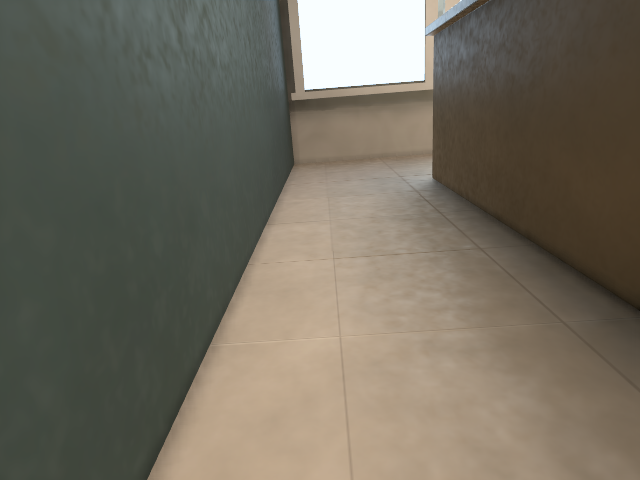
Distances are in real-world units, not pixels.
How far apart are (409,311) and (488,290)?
0.801 ft

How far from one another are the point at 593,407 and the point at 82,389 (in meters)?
0.752

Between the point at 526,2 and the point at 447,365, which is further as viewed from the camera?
the point at 526,2

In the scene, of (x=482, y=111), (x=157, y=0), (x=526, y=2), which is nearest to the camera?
(x=157, y=0)

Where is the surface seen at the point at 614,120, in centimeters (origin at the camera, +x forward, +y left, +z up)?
(96.4, -69.5, 28.2)

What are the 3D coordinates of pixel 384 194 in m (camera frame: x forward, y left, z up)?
(2.318, -0.366, 0.258)

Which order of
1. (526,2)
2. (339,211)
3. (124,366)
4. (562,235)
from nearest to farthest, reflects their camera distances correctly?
(124,366)
(562,235)
(526,2)
(339,211)

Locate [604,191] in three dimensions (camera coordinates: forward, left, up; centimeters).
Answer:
(101.6, -70.7, 12.1)

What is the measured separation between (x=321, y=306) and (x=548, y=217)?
0.783 metres

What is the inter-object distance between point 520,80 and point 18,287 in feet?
5.008

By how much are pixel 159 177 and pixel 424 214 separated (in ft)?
4.482

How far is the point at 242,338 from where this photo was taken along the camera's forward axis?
0.953 metres

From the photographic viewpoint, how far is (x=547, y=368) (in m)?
0.770

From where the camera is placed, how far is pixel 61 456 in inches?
16.60

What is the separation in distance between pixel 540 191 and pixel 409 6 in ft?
8.860

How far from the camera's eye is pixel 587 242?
109.8cm

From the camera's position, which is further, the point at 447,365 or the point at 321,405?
the point at 447,365

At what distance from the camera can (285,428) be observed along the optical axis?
0.674m

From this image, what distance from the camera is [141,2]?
69.5 cm

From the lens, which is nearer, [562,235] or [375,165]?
[562,235]

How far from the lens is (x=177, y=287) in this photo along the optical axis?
0.766 metres

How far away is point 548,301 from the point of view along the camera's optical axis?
1.012m

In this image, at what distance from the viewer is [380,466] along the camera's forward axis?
59.0 cm
